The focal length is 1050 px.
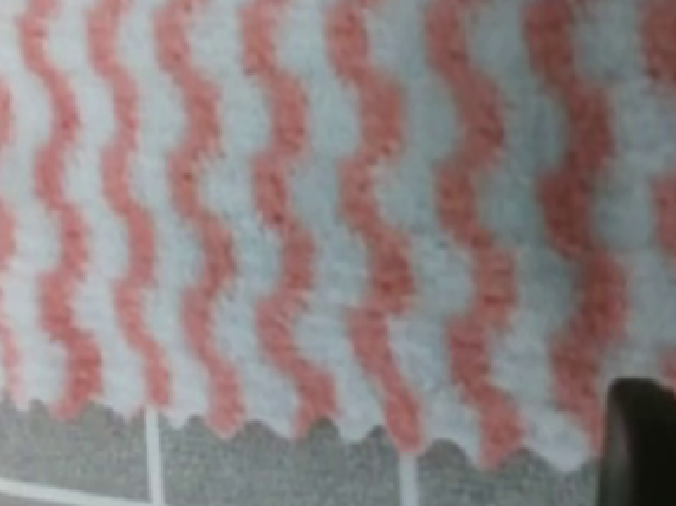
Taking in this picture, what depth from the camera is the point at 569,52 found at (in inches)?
5.17

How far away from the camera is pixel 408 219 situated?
146 mm

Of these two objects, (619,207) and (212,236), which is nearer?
(619,207)

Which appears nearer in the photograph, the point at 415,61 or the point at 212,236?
the point at 415,61

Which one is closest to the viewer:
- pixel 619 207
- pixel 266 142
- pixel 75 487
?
pixel 619 207

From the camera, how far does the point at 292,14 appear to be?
150 millimetres

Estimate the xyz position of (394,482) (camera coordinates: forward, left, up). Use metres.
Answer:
(0.154, -0.008, -0.033)

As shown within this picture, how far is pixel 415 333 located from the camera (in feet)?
0.487

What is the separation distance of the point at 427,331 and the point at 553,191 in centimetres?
2.7

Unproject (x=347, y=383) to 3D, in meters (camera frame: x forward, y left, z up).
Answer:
(0.155, -0.001, -0.019)

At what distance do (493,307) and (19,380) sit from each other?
91mm

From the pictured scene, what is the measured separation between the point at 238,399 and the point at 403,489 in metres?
0.030

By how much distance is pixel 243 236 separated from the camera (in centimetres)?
16.0

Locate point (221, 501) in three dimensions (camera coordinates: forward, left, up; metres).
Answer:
(0.171, 0.019, -0.040)

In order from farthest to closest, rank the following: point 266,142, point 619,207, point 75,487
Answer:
1. point 75,487
2. point 266,142
3. point 619,207

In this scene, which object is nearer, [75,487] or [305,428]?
[305,428]

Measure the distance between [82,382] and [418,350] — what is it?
0.064m

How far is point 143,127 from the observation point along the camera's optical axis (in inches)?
6.54

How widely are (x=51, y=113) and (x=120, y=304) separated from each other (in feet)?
0.109

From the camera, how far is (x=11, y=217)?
7.21 inches

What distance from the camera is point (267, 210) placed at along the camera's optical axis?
6.18 inches

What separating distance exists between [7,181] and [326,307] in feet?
0.211

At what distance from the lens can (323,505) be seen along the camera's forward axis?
161mm
